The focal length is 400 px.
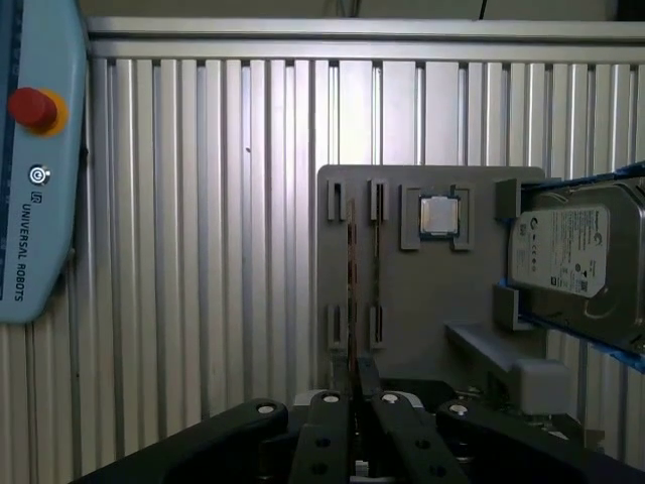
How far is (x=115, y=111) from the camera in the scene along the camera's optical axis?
13.90 inches

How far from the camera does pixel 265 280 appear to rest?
0.36m

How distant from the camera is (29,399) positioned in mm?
364

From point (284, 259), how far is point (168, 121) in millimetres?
161

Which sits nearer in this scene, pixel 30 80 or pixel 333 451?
pixel 333 451

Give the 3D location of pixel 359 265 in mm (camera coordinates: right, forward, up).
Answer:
(32, 355, -17)

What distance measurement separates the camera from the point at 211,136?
1.167 ft

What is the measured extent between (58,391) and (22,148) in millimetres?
216

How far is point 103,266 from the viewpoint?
357 millimetres

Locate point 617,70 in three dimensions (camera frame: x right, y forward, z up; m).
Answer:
(0.270, 0.361, 0.161)

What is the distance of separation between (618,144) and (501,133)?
111 mm

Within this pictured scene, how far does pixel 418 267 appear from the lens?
0.36m

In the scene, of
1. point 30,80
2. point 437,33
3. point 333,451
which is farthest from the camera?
point 437,33

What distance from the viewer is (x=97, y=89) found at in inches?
13.84

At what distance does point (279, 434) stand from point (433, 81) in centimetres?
34.0

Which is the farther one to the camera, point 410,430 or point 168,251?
point 168,251

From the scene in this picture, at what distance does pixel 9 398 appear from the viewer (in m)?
0.36
